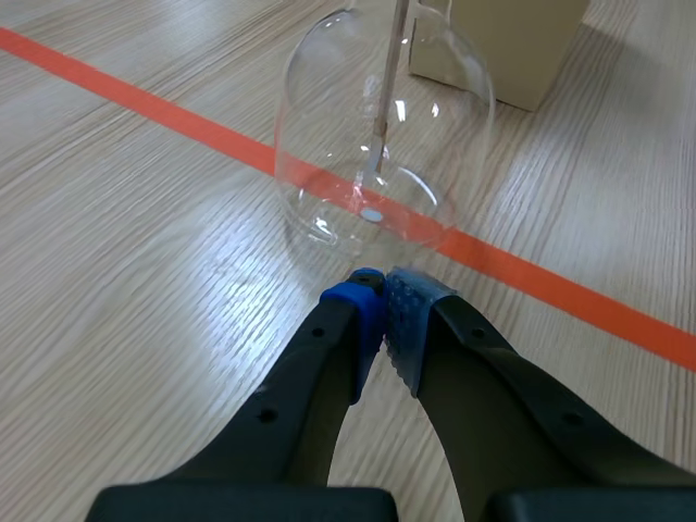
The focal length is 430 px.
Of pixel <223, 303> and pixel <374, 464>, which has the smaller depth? pixel <374, 464>
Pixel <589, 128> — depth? 28.8 centimetres
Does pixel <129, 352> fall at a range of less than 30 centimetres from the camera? yes
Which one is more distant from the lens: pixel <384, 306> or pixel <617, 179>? pixel <617, 179>
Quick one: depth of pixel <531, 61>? 27.2 centimetres
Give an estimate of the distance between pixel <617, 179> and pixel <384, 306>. 20.2 centimetres
